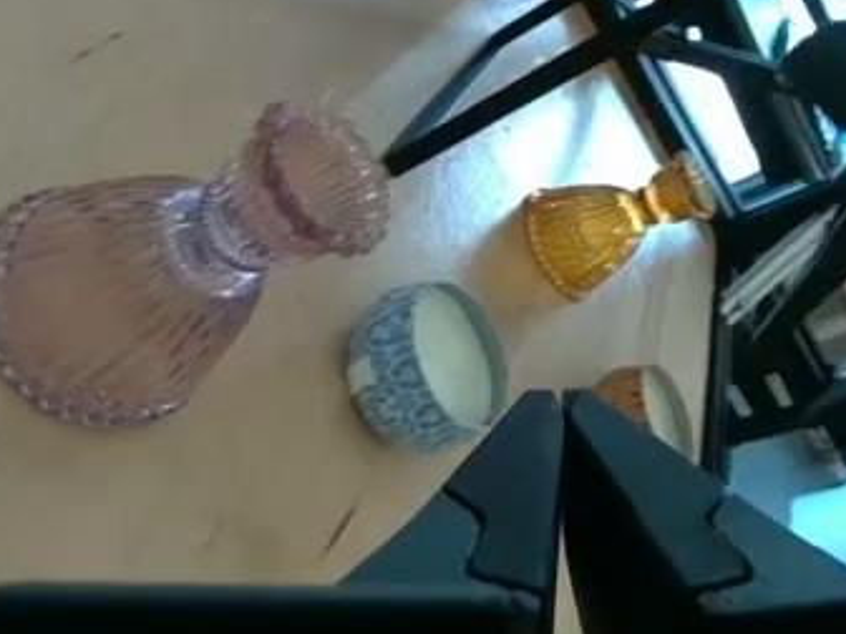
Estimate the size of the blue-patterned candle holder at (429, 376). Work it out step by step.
True size ≈ 5.9 cm
Edge pixels: (402, 287), (448, 447)
Size in pixels = √((448 − 402)² + (447 − 287)²) = 166 px
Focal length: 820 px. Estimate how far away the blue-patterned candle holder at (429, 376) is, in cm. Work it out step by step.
Distance = focal length × true size / size in pixels = 820 × 5.9 / 166 = 29.1 cm
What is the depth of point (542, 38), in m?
0.585
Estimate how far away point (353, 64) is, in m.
0.373
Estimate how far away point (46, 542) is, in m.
0.192
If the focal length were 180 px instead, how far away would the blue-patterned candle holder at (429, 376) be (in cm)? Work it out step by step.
Distance = focal length × true size / size in pixels = 180 × 5.9 / 166 = 6.4 cm
